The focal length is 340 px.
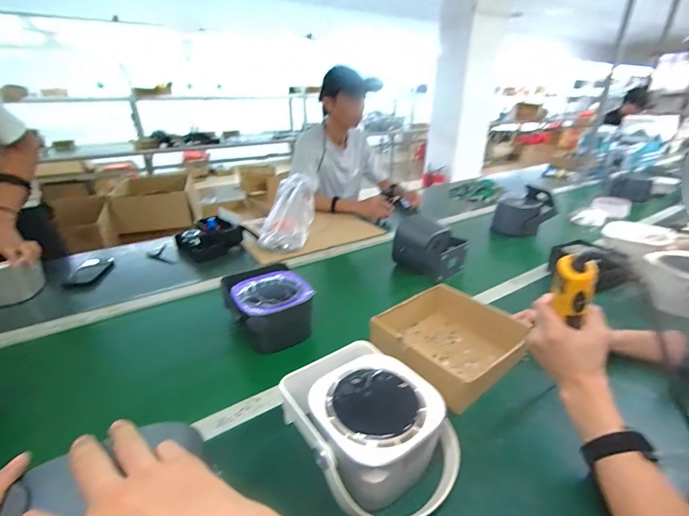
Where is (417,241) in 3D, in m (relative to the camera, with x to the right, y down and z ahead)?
(0.187, -0.043, 0.879)

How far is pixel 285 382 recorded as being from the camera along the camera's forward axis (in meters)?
0.455

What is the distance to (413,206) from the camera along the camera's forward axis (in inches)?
55.85

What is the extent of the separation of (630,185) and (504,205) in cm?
69.6

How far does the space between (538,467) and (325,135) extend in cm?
130.9

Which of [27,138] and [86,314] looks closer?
[86,314]

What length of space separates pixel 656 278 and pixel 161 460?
3.073 ft

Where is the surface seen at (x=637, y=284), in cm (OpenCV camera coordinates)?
(69.7, 6.4, 81.6)

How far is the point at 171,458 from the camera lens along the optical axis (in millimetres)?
218

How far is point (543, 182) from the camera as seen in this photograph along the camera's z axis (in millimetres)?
1926

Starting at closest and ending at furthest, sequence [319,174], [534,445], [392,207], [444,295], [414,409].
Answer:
[414,409] < [534,445] < [444,295] < [392,207] < [319,174]

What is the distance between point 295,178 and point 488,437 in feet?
2.751

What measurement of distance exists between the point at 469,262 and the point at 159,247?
1.070m

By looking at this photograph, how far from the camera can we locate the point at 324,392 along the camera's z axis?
0.422 metres

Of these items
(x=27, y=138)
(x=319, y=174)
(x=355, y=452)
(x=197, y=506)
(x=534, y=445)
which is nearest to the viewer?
(x=197, y=506)

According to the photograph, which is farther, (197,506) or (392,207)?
(392,207)

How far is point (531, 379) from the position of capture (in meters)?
0.560

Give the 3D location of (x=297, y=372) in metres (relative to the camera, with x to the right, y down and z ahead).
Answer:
(-0.067, 0.161, 0.474)

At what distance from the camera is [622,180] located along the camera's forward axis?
1470mm

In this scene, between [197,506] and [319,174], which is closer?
[197,506]

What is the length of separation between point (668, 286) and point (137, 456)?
3.104ft

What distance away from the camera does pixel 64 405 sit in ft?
1.941

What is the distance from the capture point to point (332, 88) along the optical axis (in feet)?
4.293
